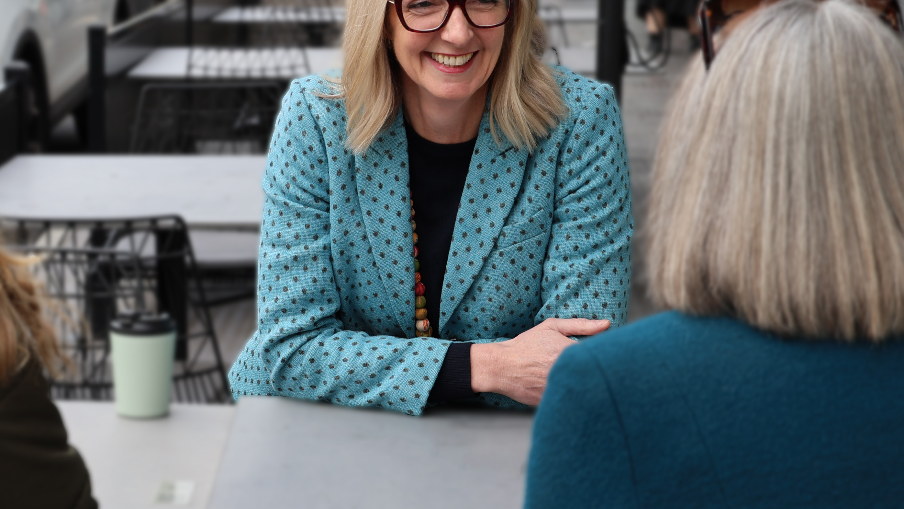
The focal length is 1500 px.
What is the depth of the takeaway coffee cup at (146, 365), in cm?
424.2
